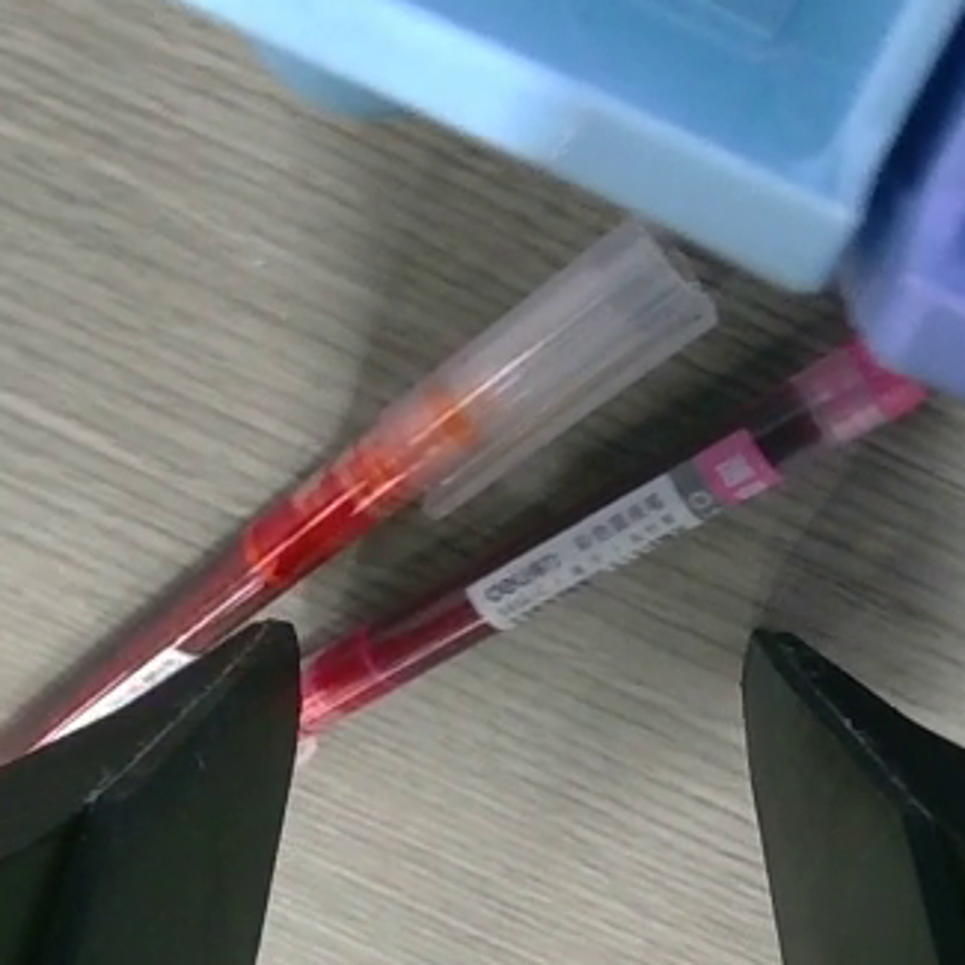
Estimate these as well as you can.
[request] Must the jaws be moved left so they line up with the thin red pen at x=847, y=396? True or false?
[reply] False.
